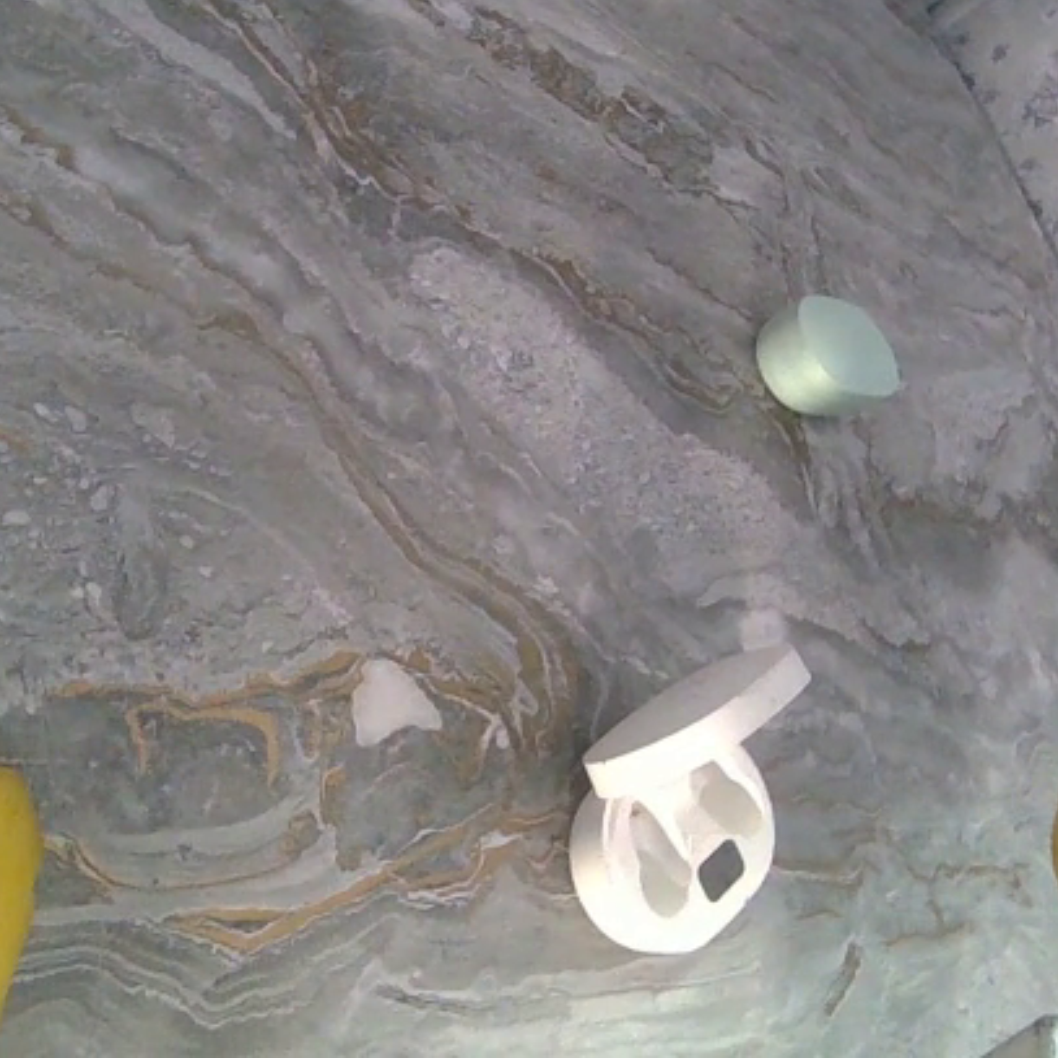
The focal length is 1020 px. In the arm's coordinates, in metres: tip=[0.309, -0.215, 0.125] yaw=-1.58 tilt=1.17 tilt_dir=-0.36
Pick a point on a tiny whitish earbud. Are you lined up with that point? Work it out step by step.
Tiny whitish earbud: pixel (388, 705)
Spot straight below the gripper: (115, 950)
Offset right in the picture ≈ 0.047 m
Offset up in the picture ≈ 0.050 m
Picture right, in the arm's axes = (cos(yaw), sin(yaw)) = (cos(-1.58), sin(-1.58)) = (-0.009, -1.000)
Picture up, in the arm's axes = (-sin(yaw), cos(yaw)) = (1.000, -0.009)
Move = offset right × picture right + offset up × picture up = 0.047 × (-0.009, -1.000) + 0.050 × (1.000, -0.009) = (0.050, -0.047) m
New position = tip + move = (0.309, -0.215) + (0.050, -0.047) = (0.359, -0.262) m
Distance to move = √(0.050² + (-0.047)²) = 0.069 m
Lined up (within 0.02 m)? 0.069 ≥ 0.02, so no
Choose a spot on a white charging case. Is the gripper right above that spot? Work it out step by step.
White charging case: pixel (679, 820)
Spot straight below the gripper: (115, 950)
Offset right in the picture ≈ 0.113 m
Offset up in the picture ≈ 0.034 m
Picture right, in the arm's axes = (cos(yaw), sin(yaw)) = (cos(-1.58), sin(-1.58)) = (-0.009, -1.000)
Picture up, in the arm's axes = (-sin(yaw), cos(yaw)) = (1.000, -0.009)
Move = offset right × picture right + offset up × picture up = 0.113 × (-0.009, -1.000) + 0.034 × (1.000, -0.009) = (0.033, -0.113) m
New position = tip + move = (0.309, -0.215) + (0.033, -0.113) = (0.342, -0.328) m
Distance to move = √(0.033² + (-0.113)²) = 0.118 m
Lined up (within 0.02 m)? 0.118 ≥ 0.02, so no
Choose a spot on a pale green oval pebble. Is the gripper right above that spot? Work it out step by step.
Pale green oval pebble: pixel (825, 357)
Spot straight below the gripper: (115, 950)
Offset right in the picture ≈ 0.189 m
Offset up in the picture ≈ 0.196 m
Picture right, in the arm's axes = (cos(yaw), sin(yaw)) = (cos(-1.58), sin(-1.58)) = (-0.009, -1.000)
Picture up, in the arm's axes = (-sin(yaw), cos(yaw)) = (1.000, -0.009)
Move = offset right × picture right + offset up × picture up = 0.189 × (-0.009, -1.000) + 0.196 × (1.000, -0.009) = (0.194, -0.191) m
New position = tip + move = (0.309, -0.215) + (0.194, -0.191) = (0.503, -0.406) m
Distance to move = √(0.194² + (-0.191)²) = 0.272 m
Lined up (within 0.02 m)? 0.272 ≥ 0.02, so no
